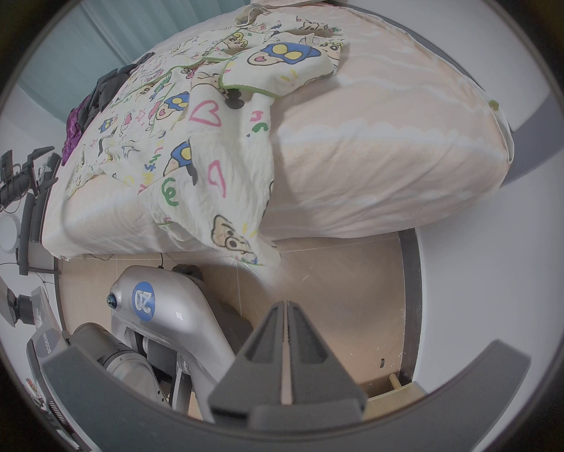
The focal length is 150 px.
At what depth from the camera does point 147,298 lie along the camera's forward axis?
25.9 centimetres

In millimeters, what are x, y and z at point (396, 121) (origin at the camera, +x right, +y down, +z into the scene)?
(96, -88, 92)

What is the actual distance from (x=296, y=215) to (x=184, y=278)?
1.016 feet

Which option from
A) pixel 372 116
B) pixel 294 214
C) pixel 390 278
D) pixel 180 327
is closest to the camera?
pixel 372 116

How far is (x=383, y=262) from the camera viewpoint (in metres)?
0.457

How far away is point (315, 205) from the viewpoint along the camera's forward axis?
146mm

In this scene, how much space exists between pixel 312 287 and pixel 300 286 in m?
0.038

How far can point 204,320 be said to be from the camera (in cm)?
26.9

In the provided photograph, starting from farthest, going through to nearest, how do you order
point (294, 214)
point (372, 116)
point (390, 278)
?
1. point (390, 278)
2. point (294, 214)
3. point (372, 116)

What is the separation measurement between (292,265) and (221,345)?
0.309 metres

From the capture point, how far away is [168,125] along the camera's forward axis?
0.368 feet

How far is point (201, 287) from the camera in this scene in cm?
30.9

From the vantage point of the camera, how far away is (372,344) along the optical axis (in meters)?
0.404

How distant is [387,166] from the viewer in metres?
0.105

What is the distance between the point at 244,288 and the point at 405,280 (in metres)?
0.567

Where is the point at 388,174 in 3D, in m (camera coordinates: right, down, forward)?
(0.091, -0.044, 0.110)

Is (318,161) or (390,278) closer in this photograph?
(318,161)

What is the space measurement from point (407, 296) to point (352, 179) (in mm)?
561

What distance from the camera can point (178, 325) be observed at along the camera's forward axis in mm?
252

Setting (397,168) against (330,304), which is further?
(330,304)

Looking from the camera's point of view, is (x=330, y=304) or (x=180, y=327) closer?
(x=180, y=327)

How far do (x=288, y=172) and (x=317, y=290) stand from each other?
1.467ft

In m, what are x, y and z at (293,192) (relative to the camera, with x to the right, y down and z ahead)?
(0.011, -0.029, 0.129)
